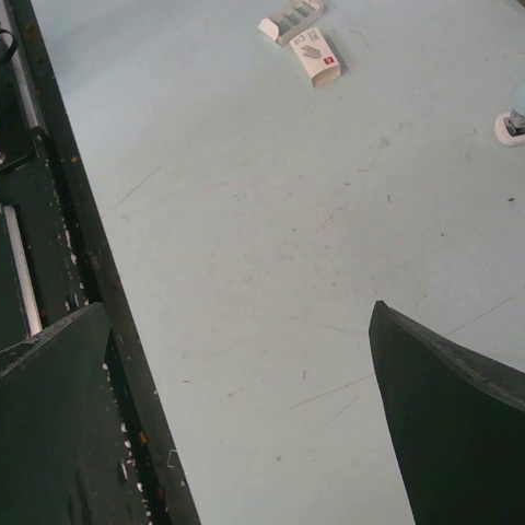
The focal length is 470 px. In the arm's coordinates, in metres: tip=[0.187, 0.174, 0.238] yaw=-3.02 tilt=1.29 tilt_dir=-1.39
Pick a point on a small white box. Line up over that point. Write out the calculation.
Small white box: at (316, 55)
Going straight down, the gripper lands at: (299, 399)
Offset right in the picture ≈ 0.034 m
Offset up in the picture ≈ 0.313 m
Picture right, in the arm's axes = (cos(yaw), sin(yaw)) = (cos(-3.02), sin(-3.02)) = (-0.993, -0.121)
Picture up, in the arm's axes = (-sin(yaw), cos(yaw)) = (0.121, -0.993)
Move = offset right × picture right + offset up × picture up = 0.034 × (-0.993, -0.121) + 0.313 × (0.121, -0.993) = (0.004, -0.315) m
Goal = tip + move = (0.187, 0.174) + (0.004, -0.315) = (0.191, -0.141) m
Distance to move = √(0.004² + (-0.315)²) = 0.315 m
Lined up before moving (within 0.02 m)? 0.315 ≥ 0.02, so no
